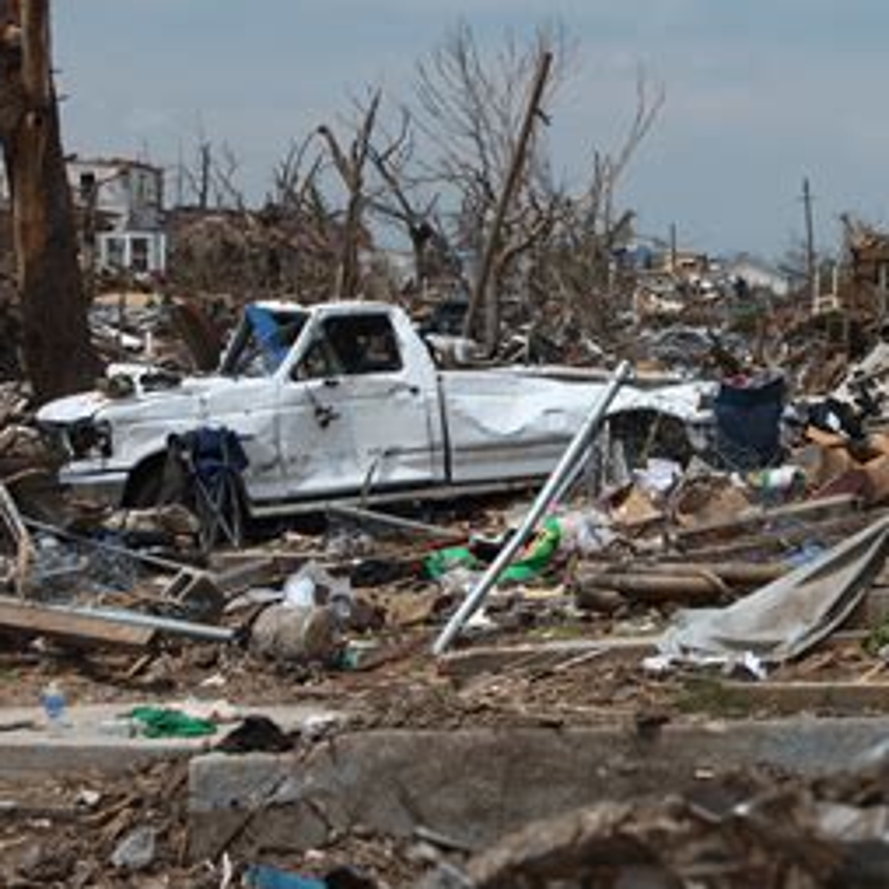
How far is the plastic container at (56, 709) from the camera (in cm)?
970.7
